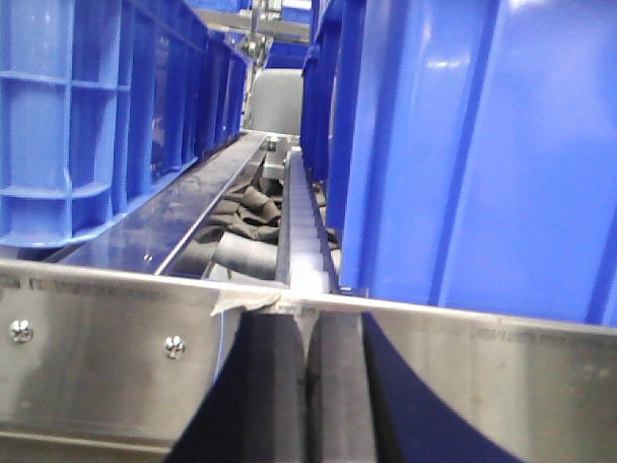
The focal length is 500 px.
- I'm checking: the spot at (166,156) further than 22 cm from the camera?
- yes
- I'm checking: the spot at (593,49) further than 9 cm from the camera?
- yes
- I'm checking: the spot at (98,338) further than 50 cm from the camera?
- no
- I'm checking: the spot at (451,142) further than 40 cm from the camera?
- no
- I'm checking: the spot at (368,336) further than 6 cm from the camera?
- yes
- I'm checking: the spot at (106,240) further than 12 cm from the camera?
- yes
